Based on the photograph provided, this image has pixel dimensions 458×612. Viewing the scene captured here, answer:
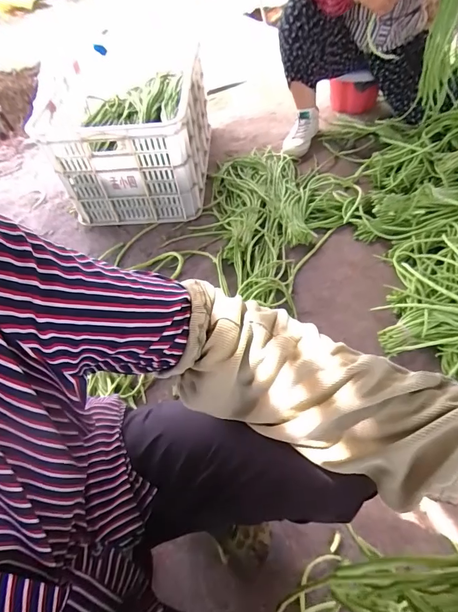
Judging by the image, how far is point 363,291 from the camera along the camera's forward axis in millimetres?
893

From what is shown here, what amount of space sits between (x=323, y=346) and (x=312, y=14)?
3.891 feet

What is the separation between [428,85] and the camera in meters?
1.13

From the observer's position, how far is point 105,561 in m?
0.34

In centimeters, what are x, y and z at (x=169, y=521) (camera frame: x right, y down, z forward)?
(-6.5, 23.8, 39.7)

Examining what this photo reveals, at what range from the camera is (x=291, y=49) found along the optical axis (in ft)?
3.68

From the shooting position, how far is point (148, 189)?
3.489 feet

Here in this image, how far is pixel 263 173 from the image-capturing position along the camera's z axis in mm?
1220

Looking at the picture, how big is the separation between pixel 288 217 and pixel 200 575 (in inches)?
33.86

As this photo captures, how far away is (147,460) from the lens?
1.263ft

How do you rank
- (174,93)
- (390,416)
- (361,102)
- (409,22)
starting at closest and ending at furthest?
(390,416), (174,93), (409,22), (361,102)

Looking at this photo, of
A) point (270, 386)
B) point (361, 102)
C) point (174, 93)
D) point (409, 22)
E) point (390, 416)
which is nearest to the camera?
point (390, 416)

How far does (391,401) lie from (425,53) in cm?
125.8

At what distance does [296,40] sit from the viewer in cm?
107.5

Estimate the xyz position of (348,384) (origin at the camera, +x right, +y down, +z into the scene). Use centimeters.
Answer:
(8.5, 5.6, 25.5)

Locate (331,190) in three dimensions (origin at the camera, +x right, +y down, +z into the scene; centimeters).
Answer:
(30.9, -35.0, 108.6)

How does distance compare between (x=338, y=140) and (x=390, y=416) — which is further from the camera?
(x=338, y=140)

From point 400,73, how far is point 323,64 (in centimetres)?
29.7

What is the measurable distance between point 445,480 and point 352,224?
2.975ft

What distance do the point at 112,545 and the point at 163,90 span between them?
1.22 metres

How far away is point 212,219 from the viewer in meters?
1.14

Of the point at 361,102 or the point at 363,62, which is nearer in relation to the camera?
the point at 363,62

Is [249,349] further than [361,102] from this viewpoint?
No
